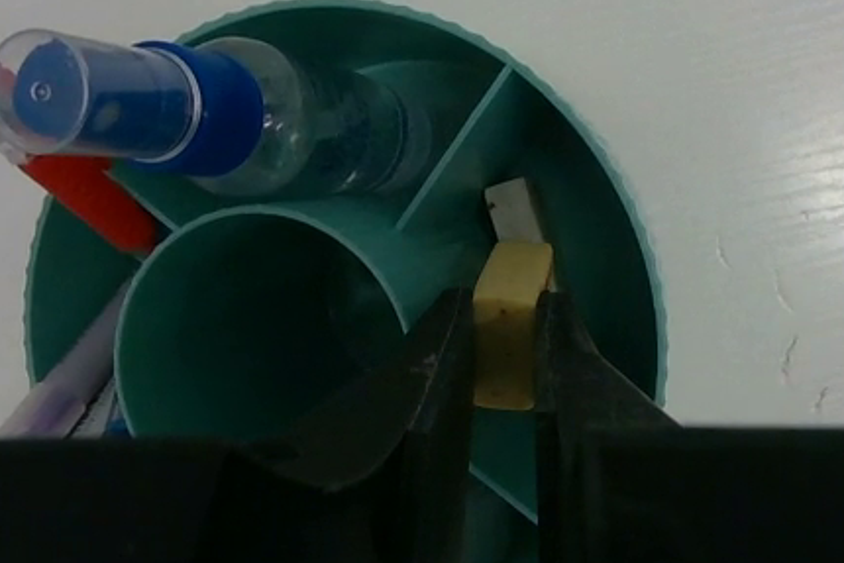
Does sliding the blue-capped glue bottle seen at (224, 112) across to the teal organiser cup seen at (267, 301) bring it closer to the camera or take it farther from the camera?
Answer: Farther.
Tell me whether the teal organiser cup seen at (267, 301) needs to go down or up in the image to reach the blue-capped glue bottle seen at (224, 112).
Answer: Up.
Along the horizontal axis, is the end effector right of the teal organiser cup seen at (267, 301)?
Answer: Yes.
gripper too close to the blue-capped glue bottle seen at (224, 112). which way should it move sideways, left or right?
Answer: Right.
